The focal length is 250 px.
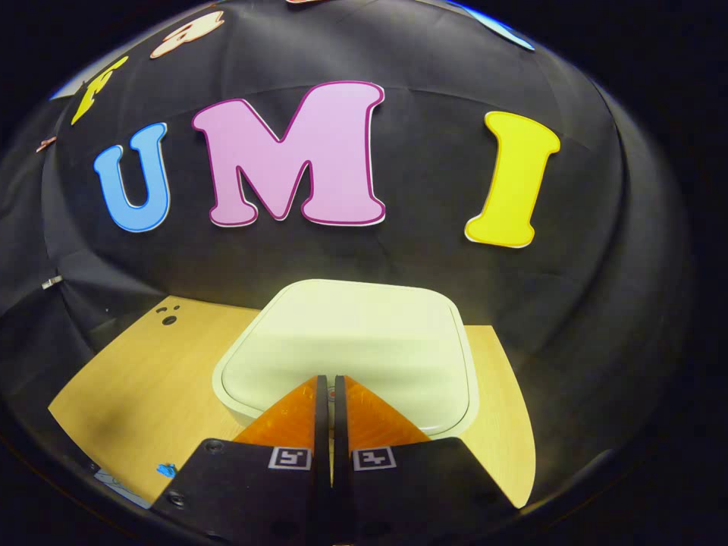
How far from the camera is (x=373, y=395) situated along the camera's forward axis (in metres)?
0.12

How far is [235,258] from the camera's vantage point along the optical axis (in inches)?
18.96

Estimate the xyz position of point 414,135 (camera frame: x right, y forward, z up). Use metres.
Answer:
(0.085, 0.310, 0.235)

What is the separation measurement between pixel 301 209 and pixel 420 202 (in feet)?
0.65

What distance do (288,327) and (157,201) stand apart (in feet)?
1.56

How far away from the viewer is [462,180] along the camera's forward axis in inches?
13.61

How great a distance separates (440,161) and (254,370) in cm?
38.7

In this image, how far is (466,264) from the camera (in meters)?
0.44

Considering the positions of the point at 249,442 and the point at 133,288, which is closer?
the point at 249,442

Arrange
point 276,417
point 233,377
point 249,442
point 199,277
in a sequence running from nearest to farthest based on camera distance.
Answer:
point 249,442
point 276,417
point 233,377
point 199,277

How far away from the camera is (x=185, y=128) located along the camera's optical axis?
0.29m

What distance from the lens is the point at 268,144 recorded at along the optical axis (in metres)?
0.32

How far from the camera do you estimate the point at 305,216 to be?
1.307 ft

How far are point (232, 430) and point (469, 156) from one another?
645 millimetres

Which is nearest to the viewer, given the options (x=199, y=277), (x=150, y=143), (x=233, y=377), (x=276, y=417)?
(x=276, y=417)

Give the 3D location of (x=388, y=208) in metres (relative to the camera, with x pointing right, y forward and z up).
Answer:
(0.042, 0.385, 0.119)

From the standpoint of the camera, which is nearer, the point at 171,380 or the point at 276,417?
the point at 276,417

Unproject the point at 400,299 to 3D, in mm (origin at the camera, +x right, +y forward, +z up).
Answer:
(40, 260, -32)

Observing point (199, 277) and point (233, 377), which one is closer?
point (233, 377)

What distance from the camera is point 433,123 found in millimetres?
295

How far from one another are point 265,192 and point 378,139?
21.1 centimetres

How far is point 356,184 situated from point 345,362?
302 millimetres

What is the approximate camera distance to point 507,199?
1.147ft
